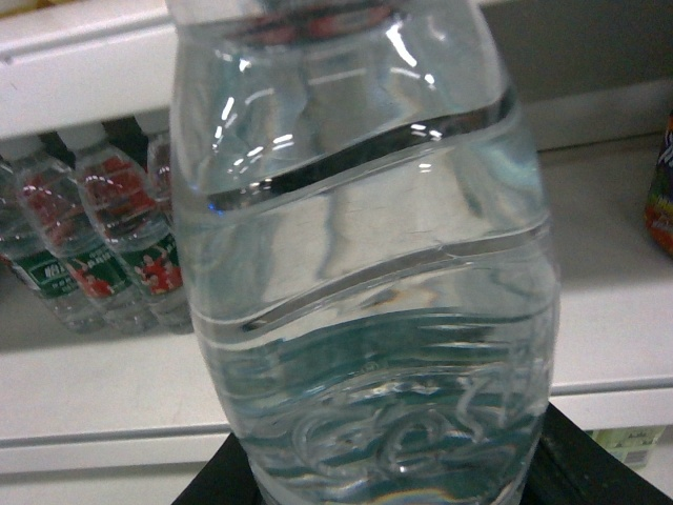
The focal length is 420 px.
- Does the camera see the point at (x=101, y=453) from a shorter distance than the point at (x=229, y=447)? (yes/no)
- no
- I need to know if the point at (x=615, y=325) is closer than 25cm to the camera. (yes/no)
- no
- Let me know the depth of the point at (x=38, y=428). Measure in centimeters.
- 38.4cm
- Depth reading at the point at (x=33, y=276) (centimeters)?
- 41.2cm
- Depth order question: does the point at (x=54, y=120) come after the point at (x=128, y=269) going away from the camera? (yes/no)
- no
